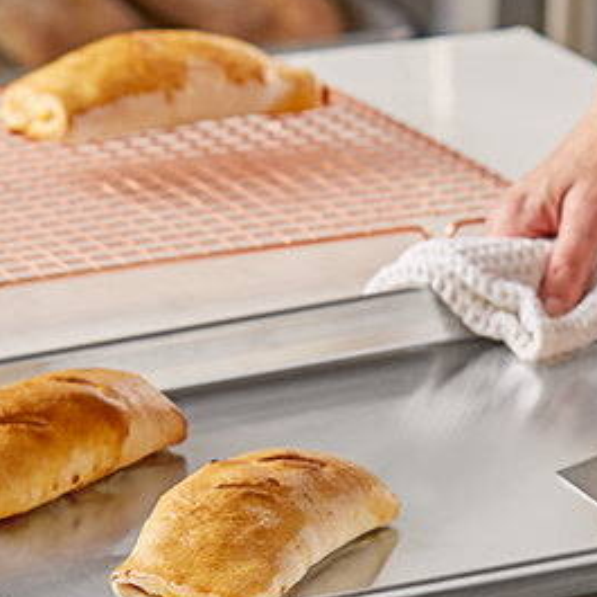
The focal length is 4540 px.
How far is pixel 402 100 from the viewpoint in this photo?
2.77m

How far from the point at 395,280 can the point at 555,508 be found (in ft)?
1.22

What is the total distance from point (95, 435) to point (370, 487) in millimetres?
131

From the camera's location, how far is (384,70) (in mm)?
2884

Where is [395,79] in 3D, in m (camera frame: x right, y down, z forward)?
(0.06, -0.14, 2.85)

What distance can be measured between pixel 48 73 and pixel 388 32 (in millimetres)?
2241

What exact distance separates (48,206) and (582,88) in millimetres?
567

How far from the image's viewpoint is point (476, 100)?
280cm

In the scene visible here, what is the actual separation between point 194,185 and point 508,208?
10.7 inches

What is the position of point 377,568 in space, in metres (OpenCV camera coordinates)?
(0.03, 0.10, 1.68)

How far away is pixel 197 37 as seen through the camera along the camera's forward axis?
264cm

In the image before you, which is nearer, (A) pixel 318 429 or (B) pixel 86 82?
(A) pixel 318 429

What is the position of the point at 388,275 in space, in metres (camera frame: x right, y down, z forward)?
(0.04, -0.01, 2.13)

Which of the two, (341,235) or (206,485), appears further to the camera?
(341,235)

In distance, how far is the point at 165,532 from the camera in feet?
5.35

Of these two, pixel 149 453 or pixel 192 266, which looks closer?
pixel 149 453

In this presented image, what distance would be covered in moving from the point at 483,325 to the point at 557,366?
42mm

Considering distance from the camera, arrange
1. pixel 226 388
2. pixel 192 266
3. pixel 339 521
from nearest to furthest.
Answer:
pixel 339 521 < pixel 226 388 < pixel 192 266

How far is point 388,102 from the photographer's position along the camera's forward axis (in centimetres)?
276

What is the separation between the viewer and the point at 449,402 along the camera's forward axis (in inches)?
77.6

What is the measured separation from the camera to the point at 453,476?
1818 millimetres

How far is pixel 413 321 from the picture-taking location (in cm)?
211

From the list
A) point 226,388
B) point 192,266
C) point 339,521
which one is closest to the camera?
point 339,521
